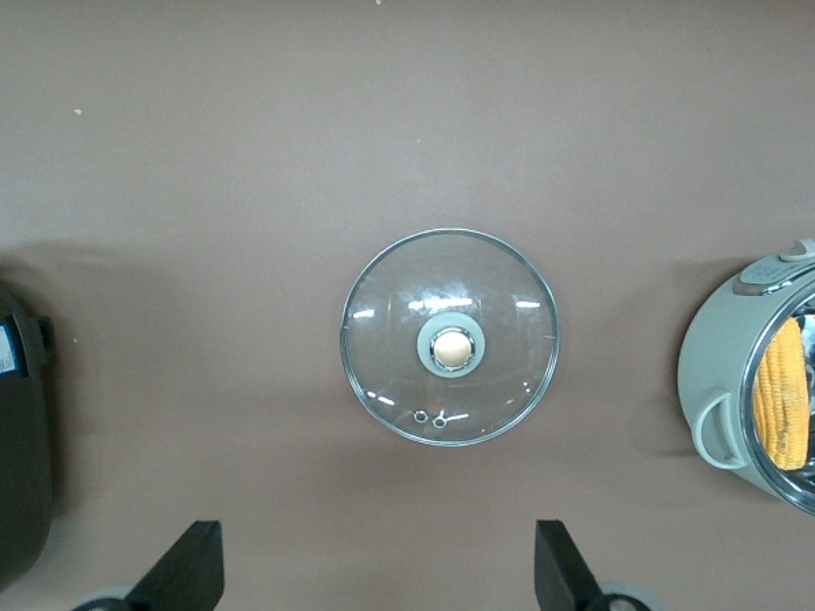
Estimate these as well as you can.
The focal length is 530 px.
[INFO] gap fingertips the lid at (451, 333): 37.4 cm
